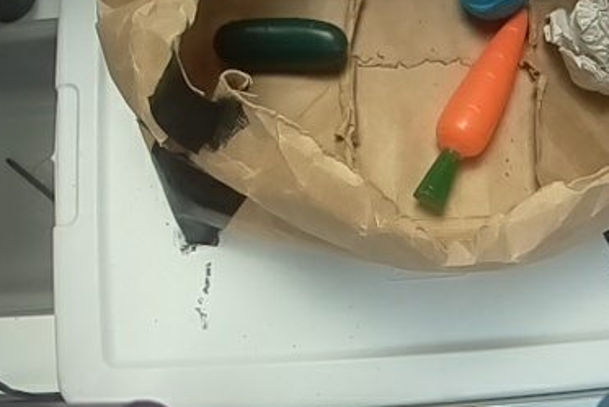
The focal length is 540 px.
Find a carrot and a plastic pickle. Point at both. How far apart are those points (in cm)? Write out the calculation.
Carrot: pixel (479, 110), depth ≈ 27.2 cm
Plastic pickle: pixel (280, 44), depth ≈ 27.8 cm
Offset across the image ≈ 10.8 cm
Depth offset = 27.8 − 27.2 = 0.6 cm
Total distance = √(offset across the image² + depth offset²) = √(10.8² + 0.6²) = 10.8 cm
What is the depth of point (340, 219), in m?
0.172
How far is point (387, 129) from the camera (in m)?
0.289
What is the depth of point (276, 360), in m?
0.286
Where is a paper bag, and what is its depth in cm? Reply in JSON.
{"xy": [280, 175], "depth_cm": 17.5}
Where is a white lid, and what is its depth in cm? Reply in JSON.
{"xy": [410, 316], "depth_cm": 28.4}
